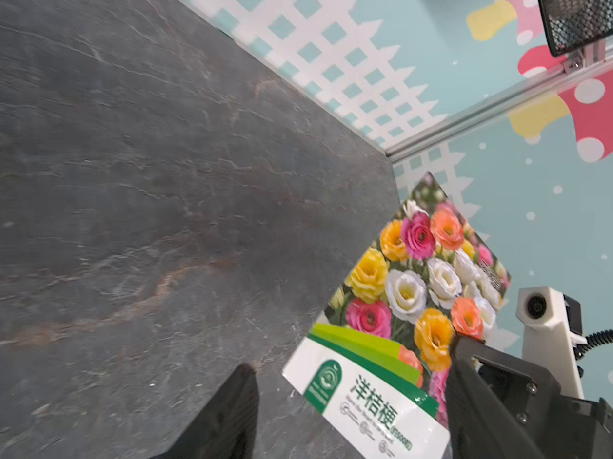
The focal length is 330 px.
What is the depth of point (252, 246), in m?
0.35
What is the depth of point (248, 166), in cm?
38.6
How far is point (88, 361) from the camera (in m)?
0.21
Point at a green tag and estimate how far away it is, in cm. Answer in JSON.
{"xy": [327, 377], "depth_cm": 20.1}
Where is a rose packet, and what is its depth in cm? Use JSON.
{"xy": [425, 286], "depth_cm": 24.8}
